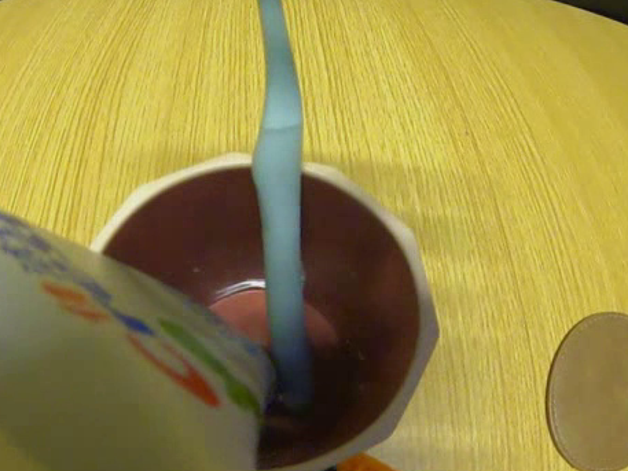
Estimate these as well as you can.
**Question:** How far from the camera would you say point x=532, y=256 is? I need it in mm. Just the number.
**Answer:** 225

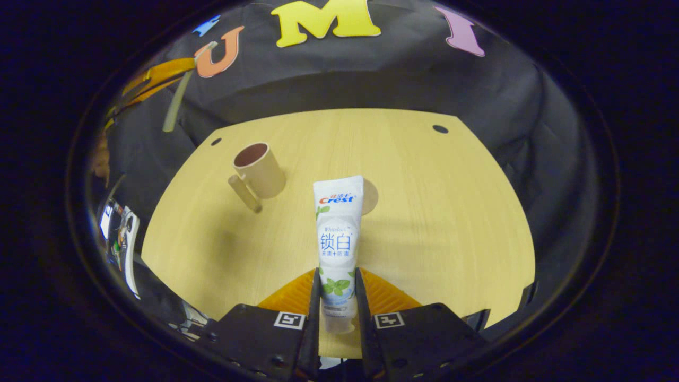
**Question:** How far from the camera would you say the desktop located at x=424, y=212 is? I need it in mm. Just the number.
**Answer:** 267

